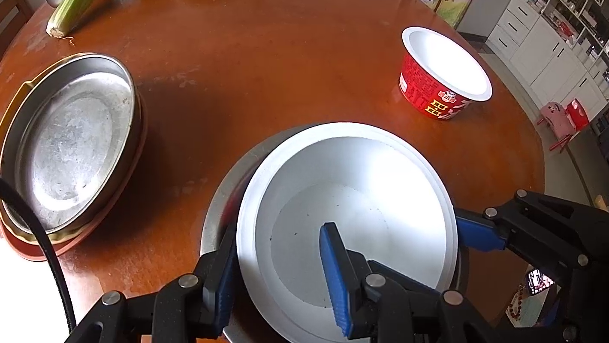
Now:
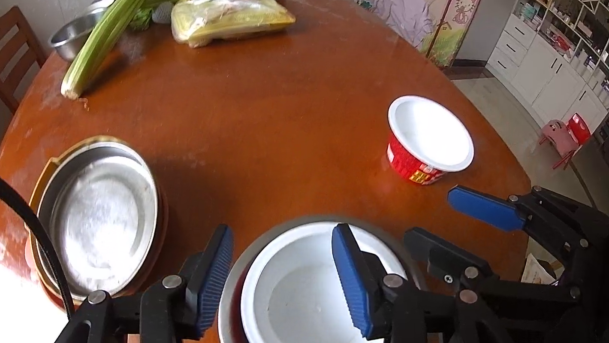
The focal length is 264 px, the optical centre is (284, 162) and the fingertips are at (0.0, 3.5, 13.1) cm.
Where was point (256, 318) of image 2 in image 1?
[257, 255]
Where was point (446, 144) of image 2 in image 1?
[464, 77]
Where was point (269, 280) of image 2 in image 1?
[273, 204]
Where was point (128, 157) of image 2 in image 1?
[108, 72]
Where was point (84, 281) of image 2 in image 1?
[46, 215]
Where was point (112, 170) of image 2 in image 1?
[89, 88]
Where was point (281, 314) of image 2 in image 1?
[287, 247]
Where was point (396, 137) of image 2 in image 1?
[413, 58]
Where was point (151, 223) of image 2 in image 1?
[125, 135]
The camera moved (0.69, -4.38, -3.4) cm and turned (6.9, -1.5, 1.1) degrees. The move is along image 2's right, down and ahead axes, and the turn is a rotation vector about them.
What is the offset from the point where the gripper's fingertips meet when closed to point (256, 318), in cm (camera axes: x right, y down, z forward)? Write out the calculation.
Match in image 1: (257, 255)
Lens distortion: too large to triangulate
Depth ≈ 13.5 cm
Right of the camera ≈ -1.6 cm
Down from the camera ≈ 9.1 cm
From the fingertips = (right, down, depth) - fingertips = (-1.6, 9.1, 13.5) - (0.0, 3.5, 13.1) = (-1.6, 5.6, 0.4) cm
Between the fingers? no
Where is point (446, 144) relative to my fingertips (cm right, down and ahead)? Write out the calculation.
Match in image 1: (464, 77)
Lens distortion: too large to triangulate
Depth ≈ 27.5 cm
Right of the camera ≈ 19.6 cm
Down from the camera ≈ -2.2 cm
From the fingertips = (right, down, depth) - fingertips = (19.6, -2.2, 27.5) - (0.0, 3.5, 13.1) = (19.6, -5.7, 14.4) cm
Between the fingers? no
